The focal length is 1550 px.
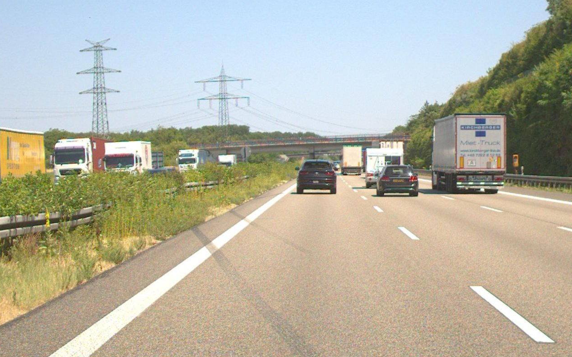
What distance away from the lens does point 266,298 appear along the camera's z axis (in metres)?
17.4

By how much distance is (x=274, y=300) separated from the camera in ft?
56.4

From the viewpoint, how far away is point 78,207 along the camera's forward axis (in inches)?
1036

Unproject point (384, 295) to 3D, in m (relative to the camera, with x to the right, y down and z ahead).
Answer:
(1.14, 1.34, 17.83)

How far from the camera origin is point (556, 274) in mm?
20903

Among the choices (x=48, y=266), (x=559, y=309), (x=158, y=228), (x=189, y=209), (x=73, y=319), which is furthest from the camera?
(x=189, y=209)

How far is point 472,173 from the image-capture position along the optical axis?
3005 inches

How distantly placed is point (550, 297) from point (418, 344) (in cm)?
492

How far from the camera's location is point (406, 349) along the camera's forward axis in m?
12.6

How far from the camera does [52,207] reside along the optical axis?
24.2 metres

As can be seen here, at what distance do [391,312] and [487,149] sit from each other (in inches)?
2407

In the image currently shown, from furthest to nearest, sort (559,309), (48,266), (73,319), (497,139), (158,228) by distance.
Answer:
1. (497,139)
2. (158,228)
3. (48,266)
4. (559,309)
5. (73,319)

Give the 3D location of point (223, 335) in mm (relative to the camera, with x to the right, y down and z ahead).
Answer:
(-549, 1374, 13689)

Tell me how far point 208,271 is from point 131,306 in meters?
5.49

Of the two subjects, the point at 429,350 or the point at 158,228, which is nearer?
the point at 429,350

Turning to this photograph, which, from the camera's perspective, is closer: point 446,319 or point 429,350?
point 429,350

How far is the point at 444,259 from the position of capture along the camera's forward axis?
24386mm

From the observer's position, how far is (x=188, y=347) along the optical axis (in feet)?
41.8

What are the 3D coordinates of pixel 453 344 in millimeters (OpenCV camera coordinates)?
(1402, 1388, 12982)

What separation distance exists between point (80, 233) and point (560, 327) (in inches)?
440

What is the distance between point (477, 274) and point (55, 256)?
18.8 ft

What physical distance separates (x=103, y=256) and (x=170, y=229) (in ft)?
24.8

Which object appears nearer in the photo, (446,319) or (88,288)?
(446,319)
